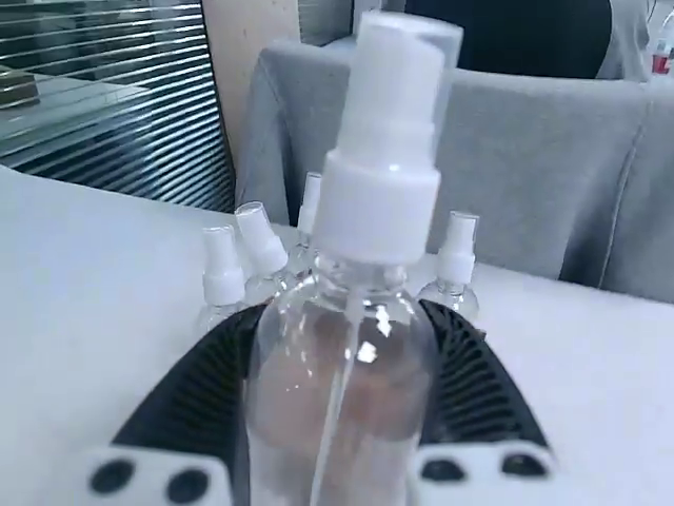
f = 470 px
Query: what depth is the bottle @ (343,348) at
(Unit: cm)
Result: About 10.0 cm from the camera.
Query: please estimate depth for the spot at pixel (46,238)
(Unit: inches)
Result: About 20.9 in from the camera.
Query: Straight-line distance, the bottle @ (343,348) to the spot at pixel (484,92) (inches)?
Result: That's roughly 16.2 in.
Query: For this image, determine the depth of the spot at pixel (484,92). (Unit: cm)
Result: Roughly 45.0 cm from the viewpoint.
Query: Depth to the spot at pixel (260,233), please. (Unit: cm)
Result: The spot at pixel (260,233) sits about 30.3 cm away.
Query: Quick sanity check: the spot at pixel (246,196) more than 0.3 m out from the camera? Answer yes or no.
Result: yes
